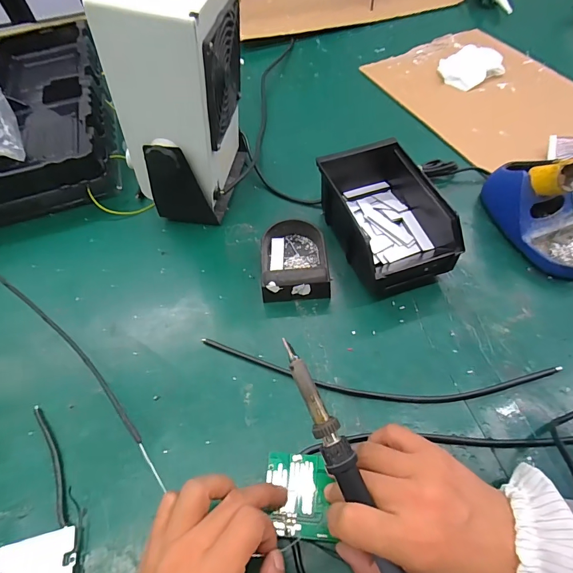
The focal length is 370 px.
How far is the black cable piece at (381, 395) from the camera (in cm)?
36.3
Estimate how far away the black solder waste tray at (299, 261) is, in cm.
43.7
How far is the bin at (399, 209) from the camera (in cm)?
44.1
